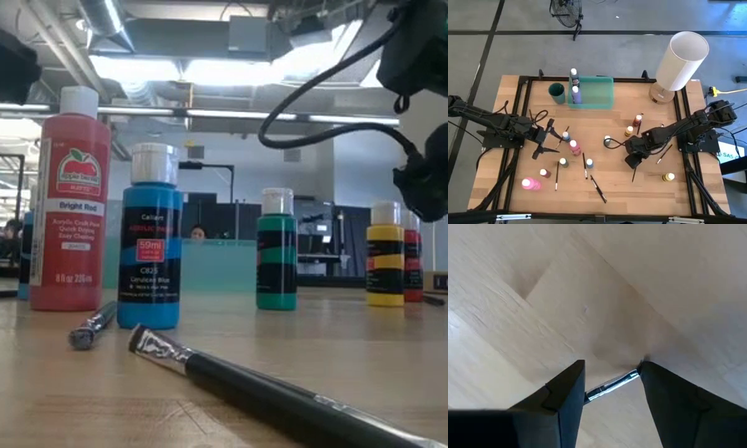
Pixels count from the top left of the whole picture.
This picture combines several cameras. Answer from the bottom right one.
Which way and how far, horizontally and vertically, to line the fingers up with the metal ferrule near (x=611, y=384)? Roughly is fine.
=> 0 centimetres left / 1 centimetre down.
